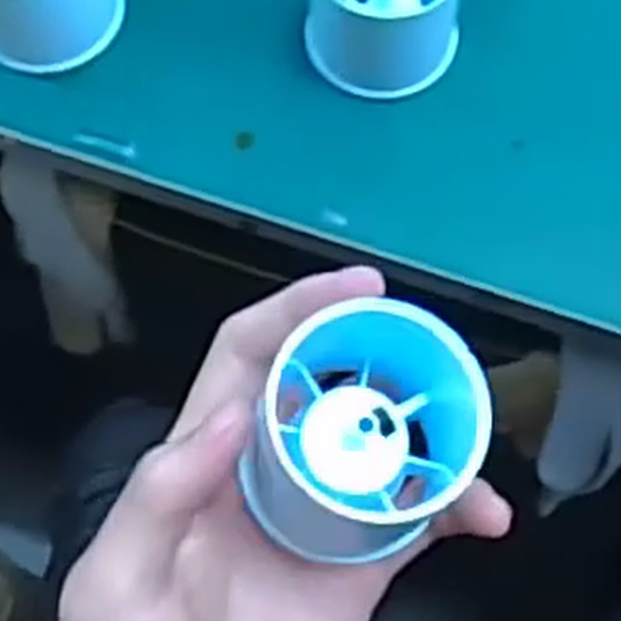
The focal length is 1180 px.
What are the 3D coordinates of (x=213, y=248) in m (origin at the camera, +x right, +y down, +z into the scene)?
(-0.049, -0.032, 0.600)

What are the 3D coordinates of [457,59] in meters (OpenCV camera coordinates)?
(0.056, -0.095, 0.440)

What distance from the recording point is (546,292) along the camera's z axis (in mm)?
416

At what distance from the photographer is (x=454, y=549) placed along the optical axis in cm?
105.1

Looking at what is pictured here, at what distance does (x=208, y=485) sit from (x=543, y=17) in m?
0.256

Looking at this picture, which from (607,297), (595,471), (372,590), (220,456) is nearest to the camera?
(220,456)

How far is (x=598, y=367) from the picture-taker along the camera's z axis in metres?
0.561

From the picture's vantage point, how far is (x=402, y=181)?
0.427 meters

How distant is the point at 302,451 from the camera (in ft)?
0.976

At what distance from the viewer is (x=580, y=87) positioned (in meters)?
0.438

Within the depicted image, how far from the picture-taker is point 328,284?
291mm

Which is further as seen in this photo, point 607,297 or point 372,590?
point 607,297

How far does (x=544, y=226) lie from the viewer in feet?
1.387

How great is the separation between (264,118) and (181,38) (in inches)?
1.82

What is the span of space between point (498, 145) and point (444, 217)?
0.118 feet

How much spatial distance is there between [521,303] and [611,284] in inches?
1.29

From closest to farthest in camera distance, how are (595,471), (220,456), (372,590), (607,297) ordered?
1. (220,456)
2. (372,590)
3. (607,297)
4. (595,471)

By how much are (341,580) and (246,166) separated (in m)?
0.164

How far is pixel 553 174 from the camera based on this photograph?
0.428m

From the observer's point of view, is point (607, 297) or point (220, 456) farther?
point (607, 297)

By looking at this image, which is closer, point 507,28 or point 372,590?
point 372,590

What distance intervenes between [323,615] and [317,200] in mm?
157

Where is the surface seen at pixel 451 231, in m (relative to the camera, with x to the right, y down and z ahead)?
(0.051, -0.028, 0.422)
